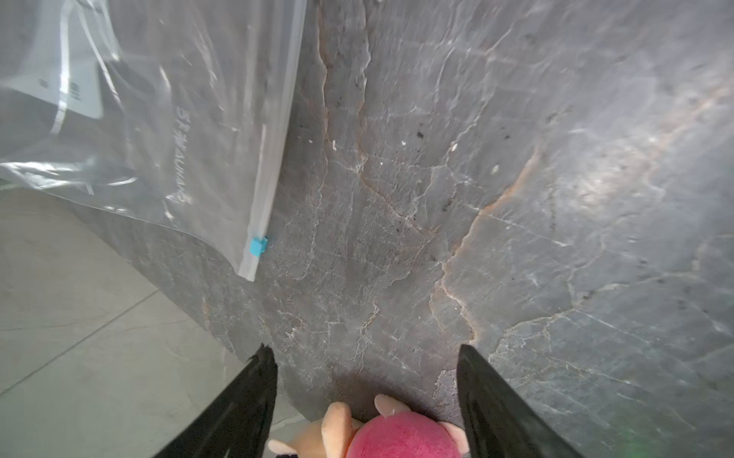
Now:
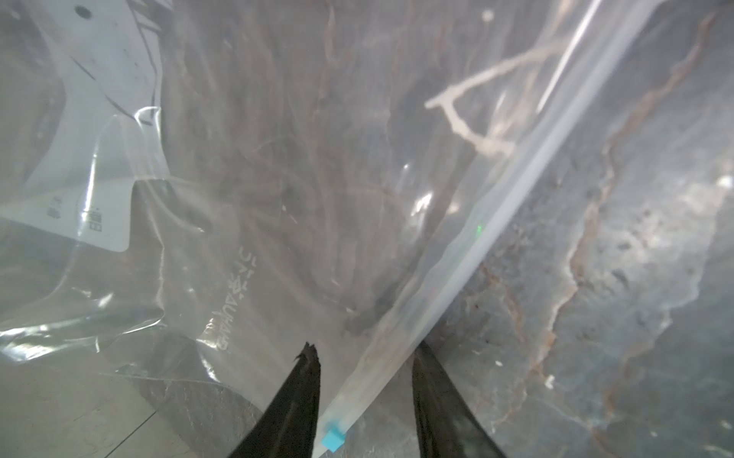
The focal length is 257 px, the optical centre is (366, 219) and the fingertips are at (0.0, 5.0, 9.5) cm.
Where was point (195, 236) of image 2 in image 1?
[145, 101]
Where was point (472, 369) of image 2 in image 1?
[300, 151]
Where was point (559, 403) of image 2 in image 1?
[341, 160]
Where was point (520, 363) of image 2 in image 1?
[319, 136]
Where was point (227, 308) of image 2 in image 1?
[178, 161]
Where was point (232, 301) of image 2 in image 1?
[180, 155]
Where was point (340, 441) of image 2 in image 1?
[259, 245]
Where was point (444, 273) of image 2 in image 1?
[279, 85]
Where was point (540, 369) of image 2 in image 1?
[328, 137]
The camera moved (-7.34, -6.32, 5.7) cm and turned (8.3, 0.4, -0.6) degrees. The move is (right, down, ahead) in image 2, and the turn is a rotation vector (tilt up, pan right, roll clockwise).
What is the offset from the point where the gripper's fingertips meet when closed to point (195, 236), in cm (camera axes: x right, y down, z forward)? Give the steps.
Match in image 1: (145, 101)
Lens distortion: small, but non-square pixels can throw off triangulation
Estimated depth ~ 12.9 cm
Right of the camera = (x - centre x) * depth / focal length = (195 - 366) * 12.9 / 257 = -8.6 cm
Down from the camera = (y - centre y) * depth / focal length = (236 - 219) * 12.9 / 257 = 0.9 cm
From the fingertips = (right, down, depth) - fingertips = (-8.6, 0.9, 12.9) - (0.0, 5.0, 9.5) = (-8.6, -4.1, 3.4) cm
Would closing now pinch that exact spot? no
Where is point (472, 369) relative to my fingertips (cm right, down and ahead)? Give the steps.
Match in image 1: (300, 151)
Lens distortion: small, but non-square pixels can throw off triangulation
Estimated depth ~ 8.8 cm
Right of the camera ~ 3.6 cm
Down from the camera ~ 4.9 cm
From the fingertips = (right, down, depth) - fingertips = (3.6, 4.9, 8.8) - (0.0, 5.0, 9.5) = (3.6, -0.1, -0.7) cm
Would closing now pinch that exact spot? maybe
